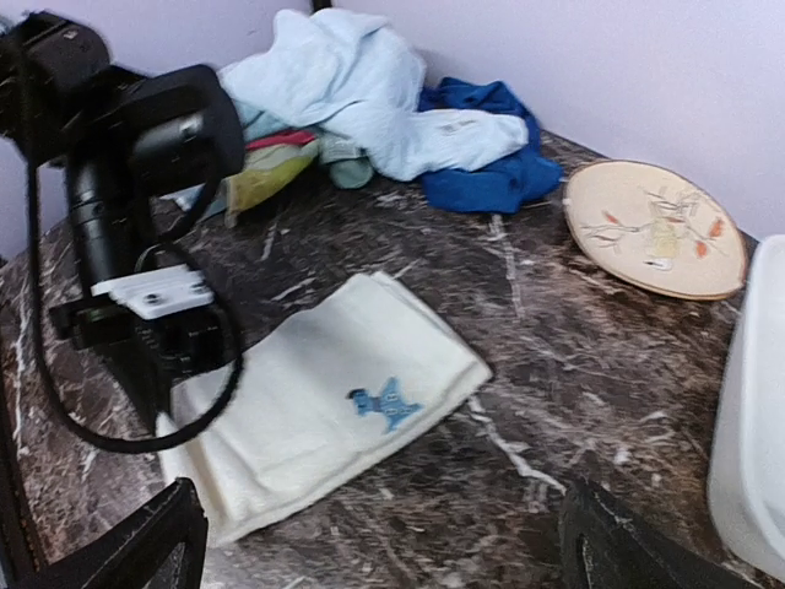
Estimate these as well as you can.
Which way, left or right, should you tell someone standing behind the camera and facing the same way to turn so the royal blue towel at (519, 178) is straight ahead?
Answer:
right
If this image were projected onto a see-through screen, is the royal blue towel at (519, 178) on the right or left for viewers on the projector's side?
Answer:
right
